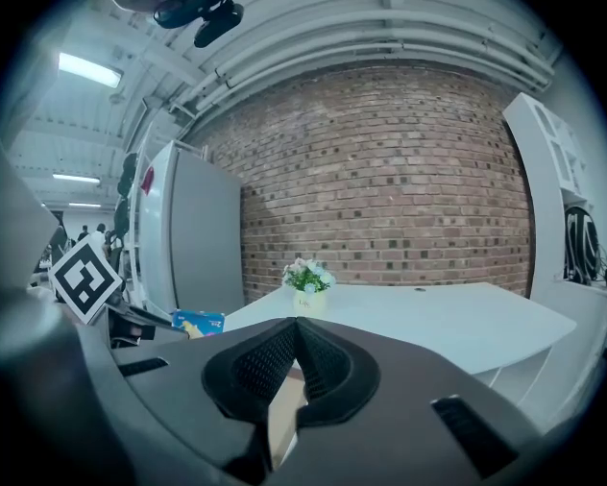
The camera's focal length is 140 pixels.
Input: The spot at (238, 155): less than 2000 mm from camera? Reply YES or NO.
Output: YES.
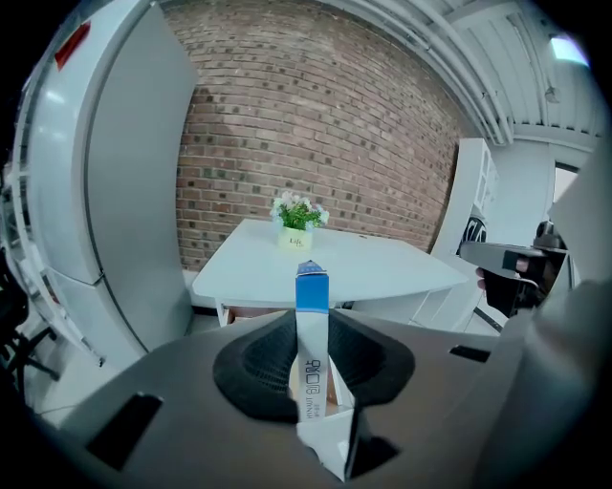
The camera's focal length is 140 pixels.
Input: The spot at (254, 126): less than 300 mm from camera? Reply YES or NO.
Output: NO.
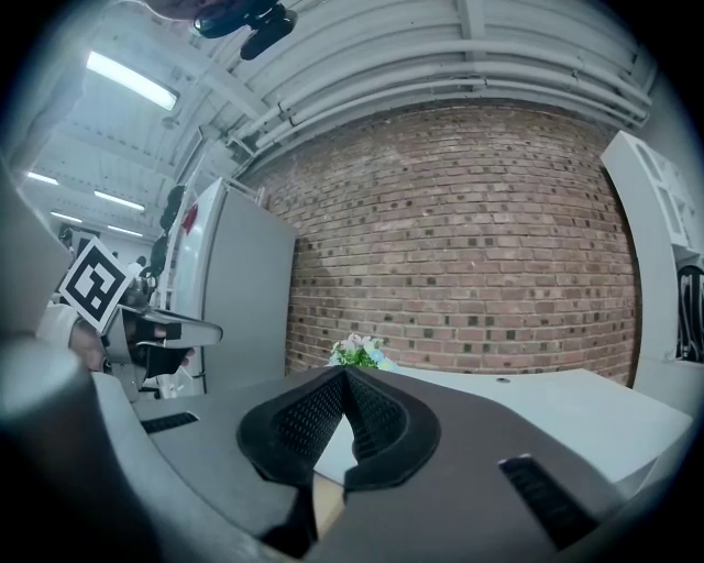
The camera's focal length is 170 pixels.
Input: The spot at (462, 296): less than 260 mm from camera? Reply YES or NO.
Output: NO.
